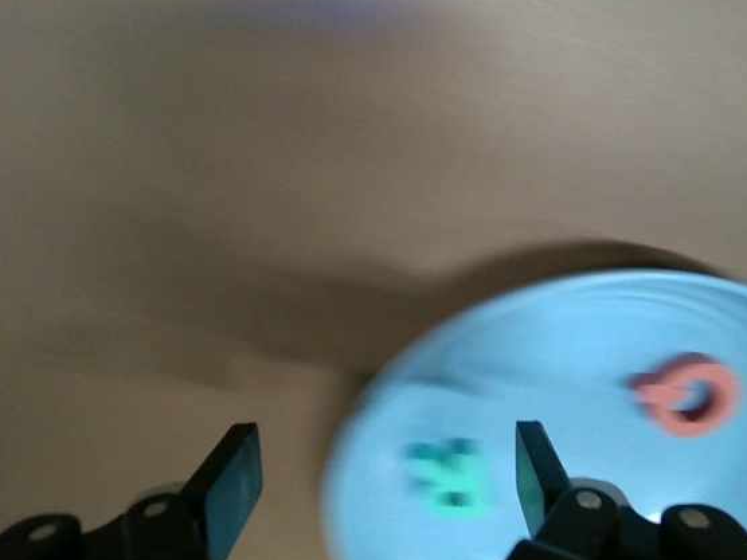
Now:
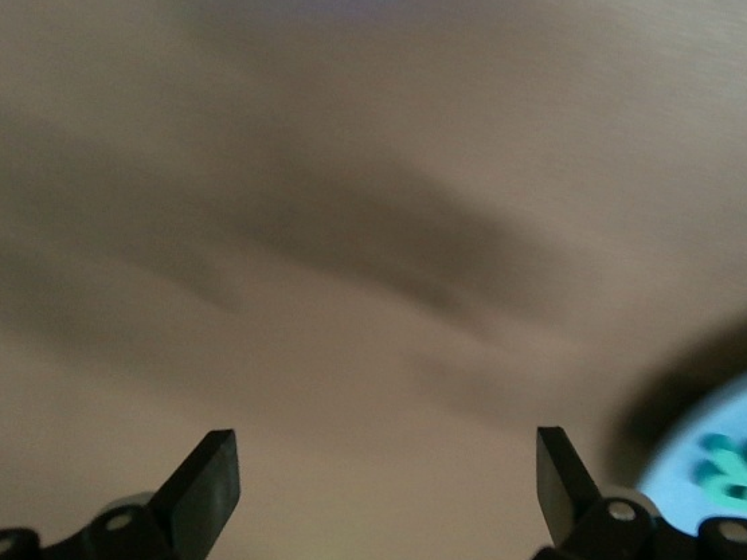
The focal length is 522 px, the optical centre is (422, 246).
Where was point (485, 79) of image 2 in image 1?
[27, 123]
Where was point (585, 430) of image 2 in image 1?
[297, 469]
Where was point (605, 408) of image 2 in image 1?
[305, 441]
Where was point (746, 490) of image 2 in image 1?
[463, 496]
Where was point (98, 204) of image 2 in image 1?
out of view
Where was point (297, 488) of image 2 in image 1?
out of view
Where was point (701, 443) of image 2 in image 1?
[407, 456]
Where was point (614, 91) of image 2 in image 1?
[158, 113]
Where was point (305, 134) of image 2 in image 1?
out of view
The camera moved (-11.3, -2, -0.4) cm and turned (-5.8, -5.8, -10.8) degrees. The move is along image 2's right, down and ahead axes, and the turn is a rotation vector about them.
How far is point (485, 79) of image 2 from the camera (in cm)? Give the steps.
In image 1: (27, 123)
Lens distortion: small
Corrected for the turn = (27, 123) rotated by (5.8, 5.8, 10.8) degrees = (125, 10)
Disparity in x = 125 - 485 = -360 px
Pixels from centre = 125 - 422 = -297 px
Depth = (focal length * move right - pixels from centre * move ahead) / disparity = (522 * (-11.3) - (-297) * (-0.4)) / (-360) = (-5898.6 - 118.8) / (-360) = -6017.4 / (-360) = 16.7 cm
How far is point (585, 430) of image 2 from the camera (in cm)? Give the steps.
In image 1: (297, 469)
Lens distortion: small
Corrected for the turn = (297, 469) rotated by (5.8, 5.8, 10.8) degrees = (322, 384)
Disparity in x = 322 - 585 = -263 px
Pixels from centre = 322 - 422 = -100 px
Depth = (focal length * move right - pixels from centre * move ahead) / disparity = (522 * (-11.3) - (-100) * (-0.4)) / (-263) = (-5898.6 - 40) / (-263) = -5938.6 / (-263) = 22.6 cm
